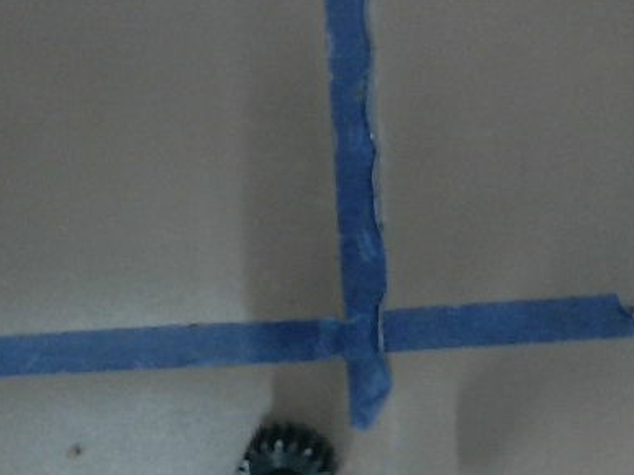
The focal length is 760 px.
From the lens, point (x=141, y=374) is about 174 mm away.
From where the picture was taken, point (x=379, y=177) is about 166 mm away.
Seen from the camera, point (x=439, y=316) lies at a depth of 171 mm.
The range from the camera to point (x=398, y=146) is 165 mm.
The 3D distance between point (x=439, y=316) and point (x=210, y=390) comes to 55 mm.
